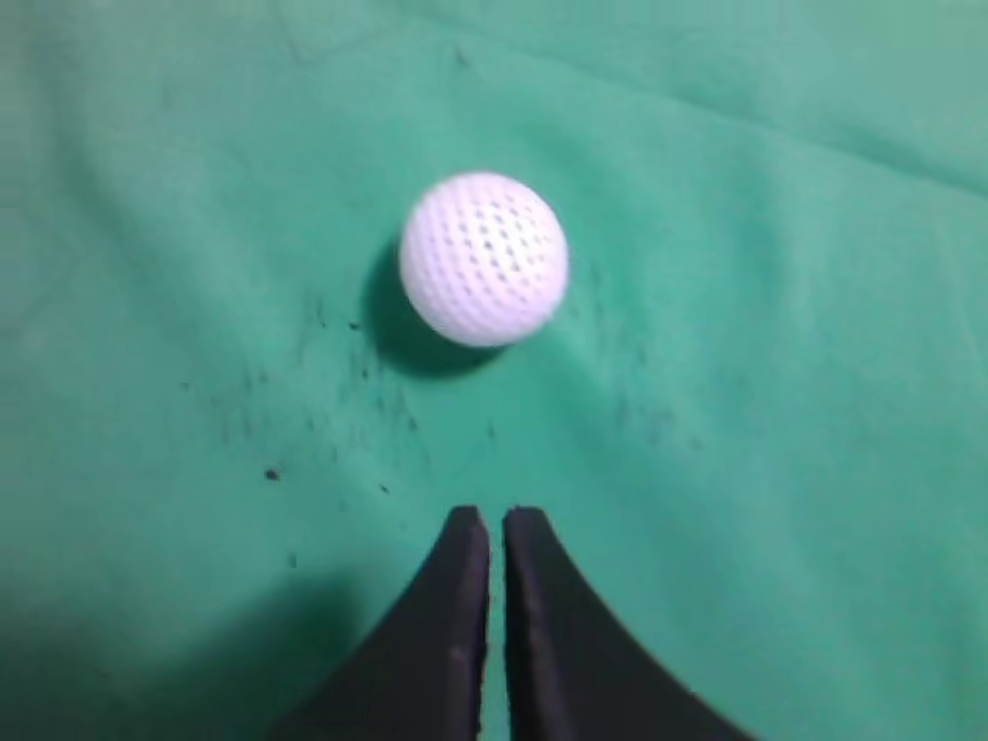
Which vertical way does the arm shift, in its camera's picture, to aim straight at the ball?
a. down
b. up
b
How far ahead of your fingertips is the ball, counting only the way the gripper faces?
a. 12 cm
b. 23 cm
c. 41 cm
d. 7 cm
d
